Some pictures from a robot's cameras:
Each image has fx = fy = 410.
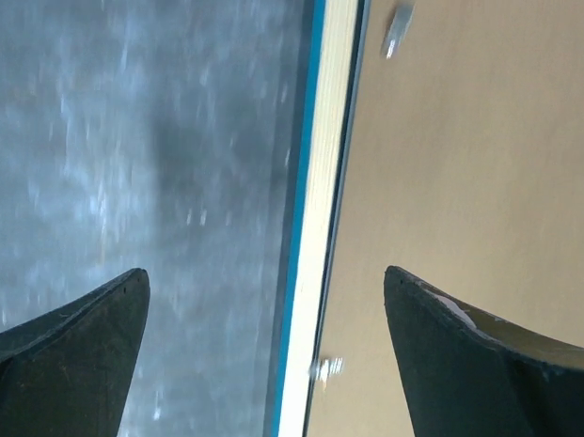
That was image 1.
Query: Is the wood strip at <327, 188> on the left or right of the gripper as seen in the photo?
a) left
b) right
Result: b
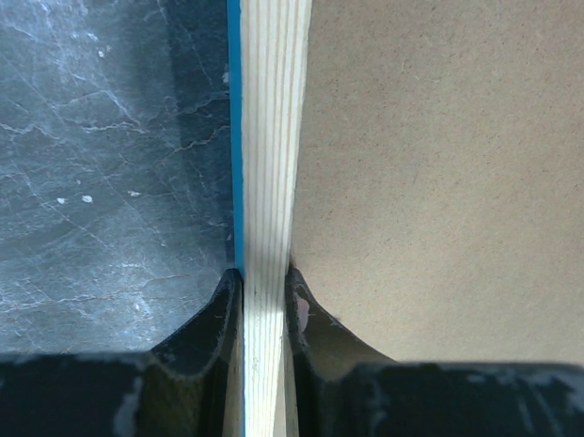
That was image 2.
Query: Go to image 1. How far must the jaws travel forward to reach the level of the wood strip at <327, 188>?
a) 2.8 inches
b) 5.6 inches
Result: a
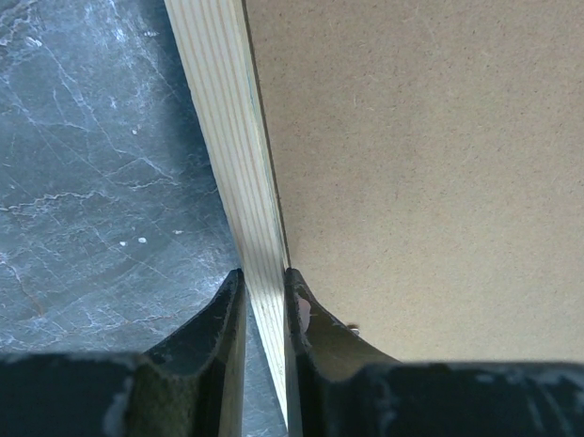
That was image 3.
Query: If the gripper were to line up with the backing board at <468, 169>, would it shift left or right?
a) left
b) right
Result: b
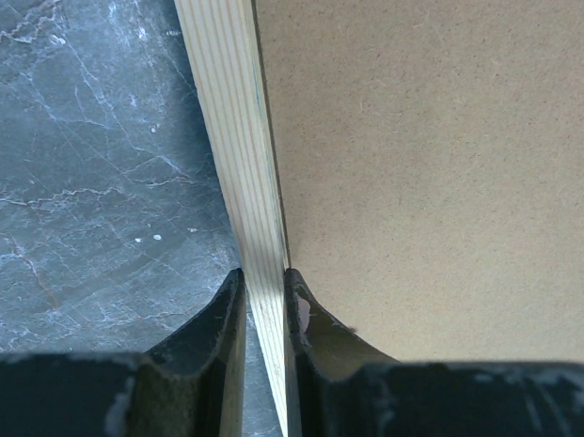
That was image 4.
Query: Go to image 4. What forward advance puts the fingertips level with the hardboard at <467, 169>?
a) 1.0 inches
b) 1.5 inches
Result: a
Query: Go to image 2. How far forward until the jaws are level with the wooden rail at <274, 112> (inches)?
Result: 0.3 inches
